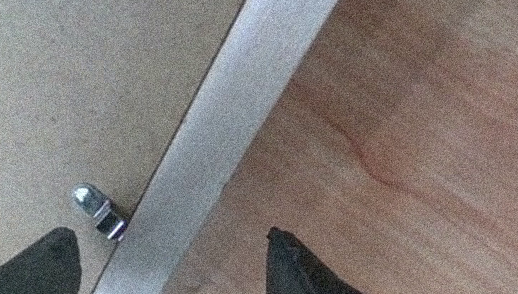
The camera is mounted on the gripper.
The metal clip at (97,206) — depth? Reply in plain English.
The metal clip at (97,206) is at a depth of 170 millimeters.
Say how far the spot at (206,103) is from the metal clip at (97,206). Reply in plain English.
The straight-line distance between the spot at (206,103) and the metal clip at (97,206) is 52 millimeters.
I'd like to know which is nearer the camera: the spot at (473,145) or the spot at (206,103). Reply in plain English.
When the spot at (473,145) and the spot at (206,103) are compared by distance to the camera, the closer is the spot at (206,103).
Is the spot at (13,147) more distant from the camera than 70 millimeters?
yes
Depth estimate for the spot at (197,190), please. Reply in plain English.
The spot at (197,190) lies at roughly 149 millimeters from the camera.
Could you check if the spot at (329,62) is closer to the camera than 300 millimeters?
yes
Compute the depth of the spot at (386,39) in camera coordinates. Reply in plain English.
The scene depth at the spot at (386,39) is 159 millimeters.
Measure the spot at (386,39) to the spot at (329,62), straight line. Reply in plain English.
The segment joining the spot at (386,39) and the spot at (329,62) has a length of 15 millimeters.
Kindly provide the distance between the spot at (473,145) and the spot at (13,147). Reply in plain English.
Measured point to point, the spot at (473,145) and the spot at (13,147) are 125 millimeters apart.
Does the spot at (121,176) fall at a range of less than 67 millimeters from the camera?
no
